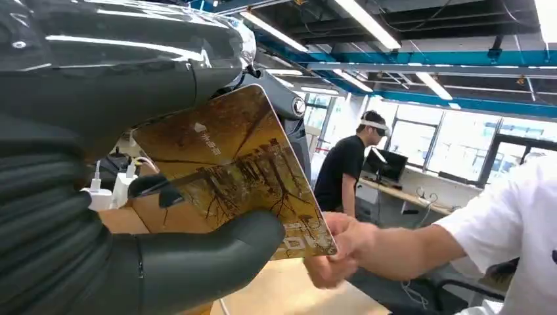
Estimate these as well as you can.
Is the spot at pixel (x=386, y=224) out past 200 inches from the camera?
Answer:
no
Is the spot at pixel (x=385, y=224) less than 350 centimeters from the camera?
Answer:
yes
